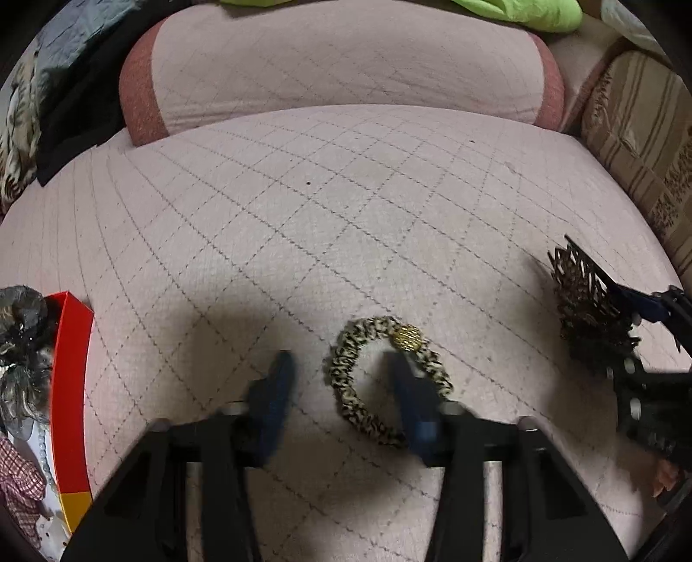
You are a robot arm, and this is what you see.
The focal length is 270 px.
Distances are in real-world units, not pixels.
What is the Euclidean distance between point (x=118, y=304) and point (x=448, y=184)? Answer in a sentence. The actual distance between point (x=118, y=304) and point (x=448, y=184) is close to 0.259 meters.
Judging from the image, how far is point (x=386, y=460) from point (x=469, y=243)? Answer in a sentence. The 3D distance between point (x=386, y=460) and point (x=469, y=243) comes to 0.138 meters.
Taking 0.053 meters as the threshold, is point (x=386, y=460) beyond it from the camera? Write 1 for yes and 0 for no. 1
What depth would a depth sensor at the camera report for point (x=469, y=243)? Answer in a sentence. The camera sees point (x=469, y=243) at a depth of 0.160 meters.
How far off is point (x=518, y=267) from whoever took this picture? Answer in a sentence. From the lens, point (x=518, y=267) is about 0.152 meters away.
